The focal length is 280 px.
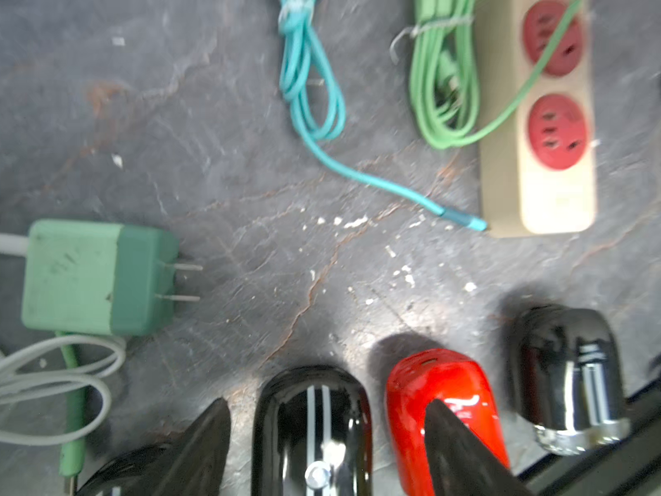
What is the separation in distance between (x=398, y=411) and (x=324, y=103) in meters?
0.152

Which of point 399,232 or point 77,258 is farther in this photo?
point 399,232

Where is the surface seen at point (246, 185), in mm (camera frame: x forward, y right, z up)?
(142, -44, 30)

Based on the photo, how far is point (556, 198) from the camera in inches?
5.70

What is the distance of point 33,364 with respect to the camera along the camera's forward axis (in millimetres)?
123

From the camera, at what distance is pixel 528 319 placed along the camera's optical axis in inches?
6.29

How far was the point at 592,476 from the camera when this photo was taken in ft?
0.591

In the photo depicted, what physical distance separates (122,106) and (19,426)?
0.143 meters

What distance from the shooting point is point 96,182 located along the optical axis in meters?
0.129

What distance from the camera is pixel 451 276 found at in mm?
164

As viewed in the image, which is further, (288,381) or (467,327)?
(467,327)

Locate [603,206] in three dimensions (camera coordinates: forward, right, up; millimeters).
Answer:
(187, 183, 26)

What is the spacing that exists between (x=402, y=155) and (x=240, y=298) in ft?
0.379

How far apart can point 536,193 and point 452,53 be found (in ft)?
0.272

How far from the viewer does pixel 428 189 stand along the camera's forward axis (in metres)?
0.162

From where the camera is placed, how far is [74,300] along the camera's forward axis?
10.4 centimetres

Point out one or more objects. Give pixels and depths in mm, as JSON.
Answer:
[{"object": "black shaver", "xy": [313, 430], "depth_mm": 118}, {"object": "green charger", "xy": [97, 277], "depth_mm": 105}, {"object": "table", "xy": [235, 171], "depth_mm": 141}, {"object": "red shaver", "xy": [441, 386], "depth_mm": 130}]
